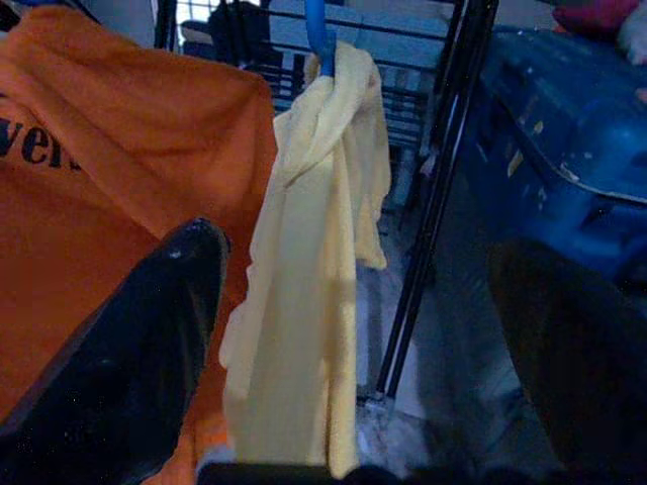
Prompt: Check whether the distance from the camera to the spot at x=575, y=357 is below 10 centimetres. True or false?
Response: True.

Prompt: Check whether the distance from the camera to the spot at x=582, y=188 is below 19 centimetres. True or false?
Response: False.

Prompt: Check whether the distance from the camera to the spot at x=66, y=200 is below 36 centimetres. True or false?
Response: True.

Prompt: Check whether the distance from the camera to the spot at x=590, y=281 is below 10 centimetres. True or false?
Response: True.

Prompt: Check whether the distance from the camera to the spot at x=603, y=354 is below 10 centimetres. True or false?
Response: True.

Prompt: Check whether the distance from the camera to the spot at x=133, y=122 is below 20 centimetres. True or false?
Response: False.

